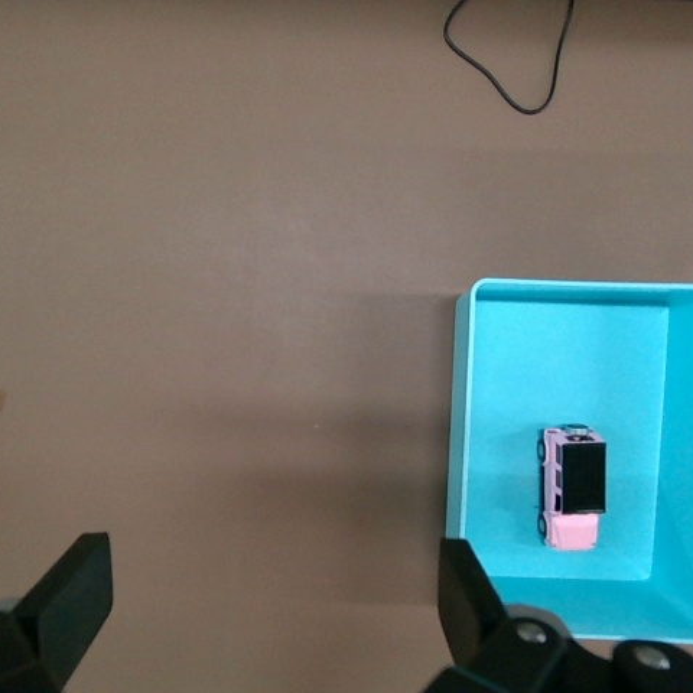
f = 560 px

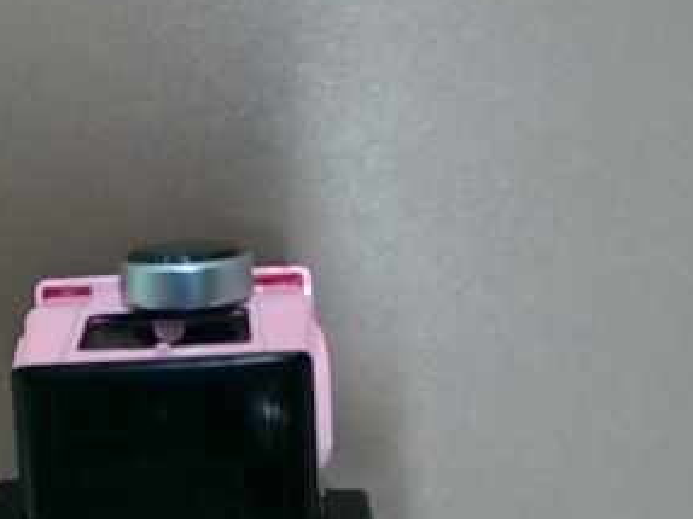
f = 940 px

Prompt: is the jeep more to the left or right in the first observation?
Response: Right.

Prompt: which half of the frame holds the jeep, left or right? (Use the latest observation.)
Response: Left.

